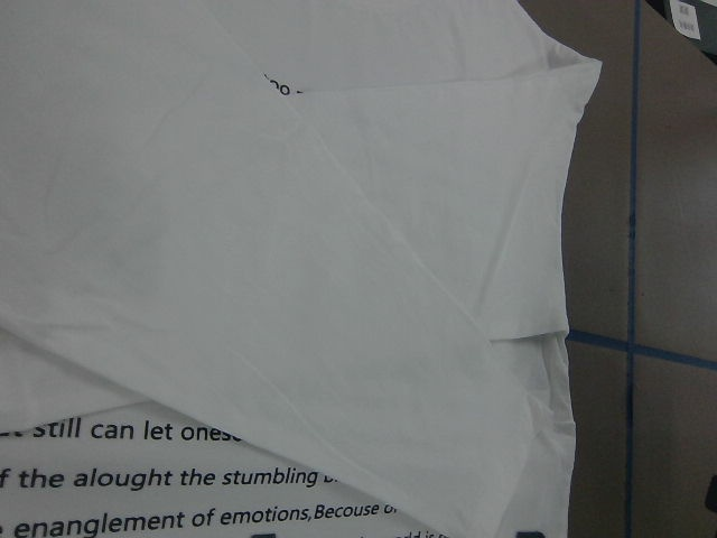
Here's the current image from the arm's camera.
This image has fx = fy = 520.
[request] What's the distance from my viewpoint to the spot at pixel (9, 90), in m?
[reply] About 0.242 metres
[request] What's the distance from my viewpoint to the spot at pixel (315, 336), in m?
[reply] About 0.317 metres
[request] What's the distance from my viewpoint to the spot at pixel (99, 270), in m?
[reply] About 0.254 metres
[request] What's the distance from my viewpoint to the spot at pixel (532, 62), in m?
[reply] About 0.467 metres
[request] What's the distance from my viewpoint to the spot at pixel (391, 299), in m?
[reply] About 0.352 metres
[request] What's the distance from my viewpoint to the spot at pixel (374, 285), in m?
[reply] About 0.346 metres
